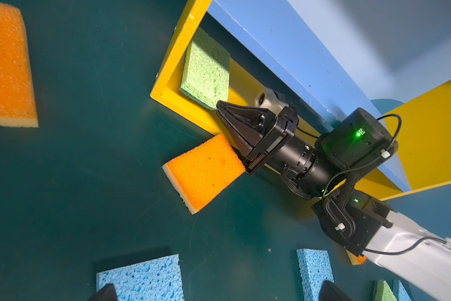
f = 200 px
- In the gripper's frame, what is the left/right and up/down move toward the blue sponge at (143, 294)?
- 6.7 cm to the left, 8.8 cm down
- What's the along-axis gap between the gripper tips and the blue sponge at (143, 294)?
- around 5.7 cm
